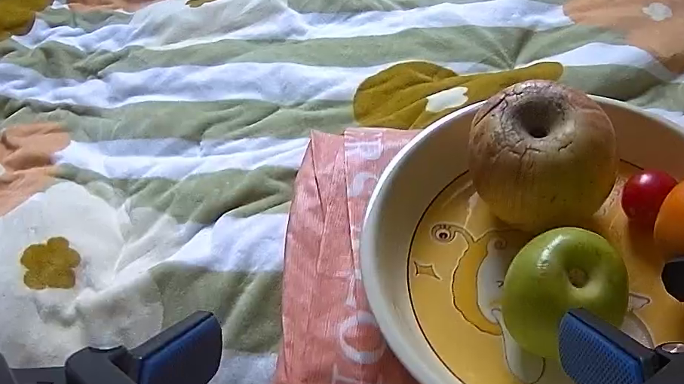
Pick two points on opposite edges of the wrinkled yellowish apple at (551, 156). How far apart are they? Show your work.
Actual size ≈ 6.8 cm
Endpoints: (468, 156), (616, 156)
Size in pixels = 616 - 468 = 148 px
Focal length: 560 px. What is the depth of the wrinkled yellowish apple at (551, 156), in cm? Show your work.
Depth = focal length × actual size / size in pixels = 560 × 6.8 / 148 = 25.7 cm
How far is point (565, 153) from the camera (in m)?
0.232
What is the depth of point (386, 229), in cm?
25.6
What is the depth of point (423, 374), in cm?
19.7
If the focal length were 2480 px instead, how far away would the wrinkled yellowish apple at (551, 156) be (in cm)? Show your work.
Depth = focal length × actual size / size in pixels = 2480 × 6.8 / 148 = 113.9 cm
